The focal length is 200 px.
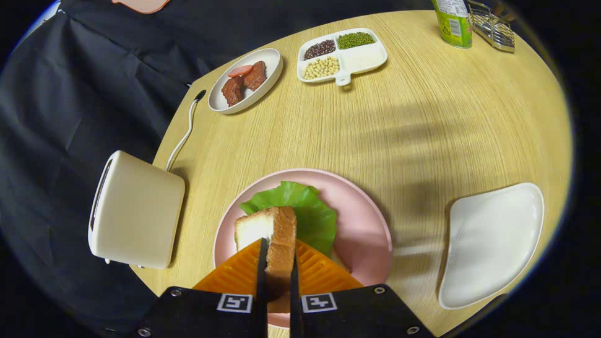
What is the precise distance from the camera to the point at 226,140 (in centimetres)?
35.8

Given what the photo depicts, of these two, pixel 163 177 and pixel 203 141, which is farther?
pixel 203 141

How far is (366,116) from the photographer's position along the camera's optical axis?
0.238 meters

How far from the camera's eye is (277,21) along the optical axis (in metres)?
0.464

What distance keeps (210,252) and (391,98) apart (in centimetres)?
35.6

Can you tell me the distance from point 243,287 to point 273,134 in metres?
0.259

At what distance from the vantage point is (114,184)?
0.206 meters

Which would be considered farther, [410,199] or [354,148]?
[354,148]

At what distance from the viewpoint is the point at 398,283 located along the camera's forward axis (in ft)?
0.478

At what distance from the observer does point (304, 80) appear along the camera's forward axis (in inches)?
11.55

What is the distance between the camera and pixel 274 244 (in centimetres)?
11.4

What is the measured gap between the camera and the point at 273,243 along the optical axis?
115 mm

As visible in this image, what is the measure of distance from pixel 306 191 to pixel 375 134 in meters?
0.111

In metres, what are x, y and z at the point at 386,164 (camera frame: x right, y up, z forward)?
(0.093, 0.005, 0.204)

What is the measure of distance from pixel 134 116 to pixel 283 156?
0.925 metres

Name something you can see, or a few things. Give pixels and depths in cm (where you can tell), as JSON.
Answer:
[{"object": "wooden tabletop", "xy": [433, 126], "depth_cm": 18.9}, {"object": "cream toaster", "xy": [137, 211], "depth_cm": 23.7}, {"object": "green bottle", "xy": [449, 8]}, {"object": "white tray", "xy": [493, 244]}, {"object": "green lettuce leaf", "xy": [304, 211], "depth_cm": 19.7}, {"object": "wire rack", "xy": [491, 24]}]

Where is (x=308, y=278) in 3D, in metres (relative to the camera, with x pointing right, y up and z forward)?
(0.006, -0.066, 0.092)

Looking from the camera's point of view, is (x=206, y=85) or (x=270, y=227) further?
(x=206, y=85)
